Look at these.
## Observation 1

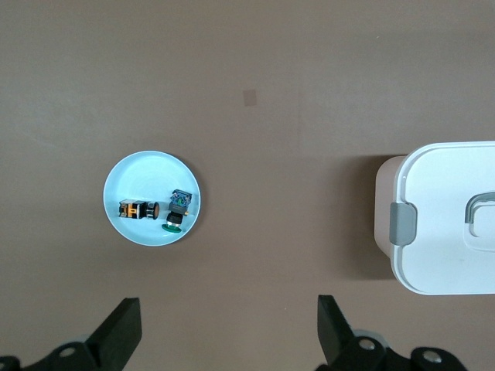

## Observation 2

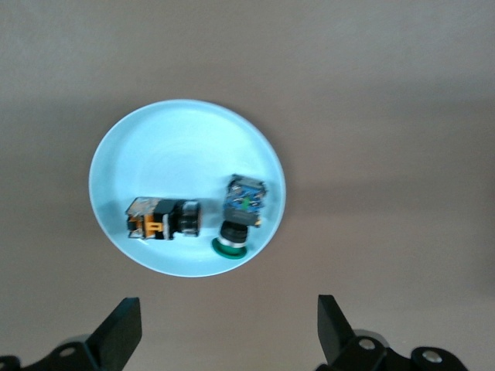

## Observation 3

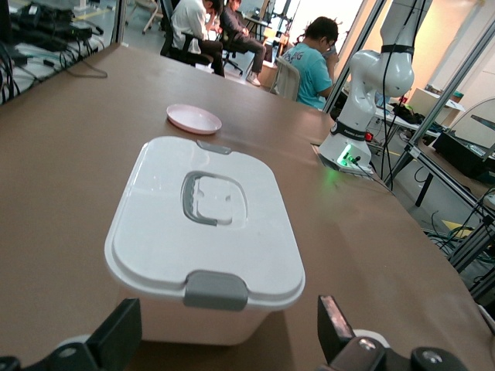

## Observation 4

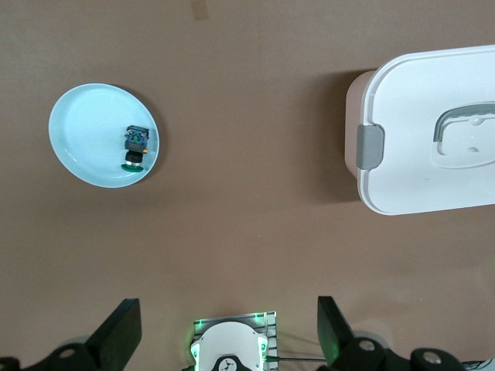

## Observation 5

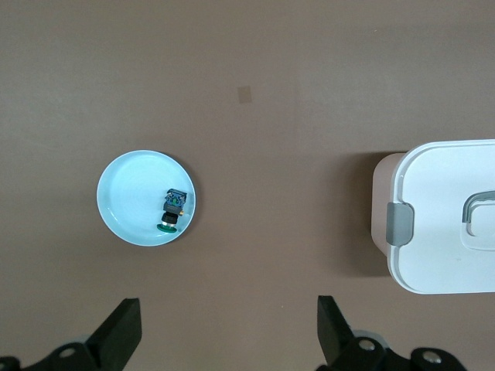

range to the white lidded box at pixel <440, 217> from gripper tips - 16 inches.
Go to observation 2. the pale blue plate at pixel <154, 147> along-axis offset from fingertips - 5 inches.
